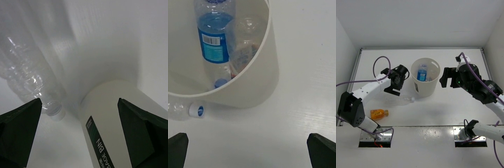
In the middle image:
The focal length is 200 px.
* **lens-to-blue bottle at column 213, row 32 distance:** 31.9 centimetres.
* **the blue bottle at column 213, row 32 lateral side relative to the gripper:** Left.
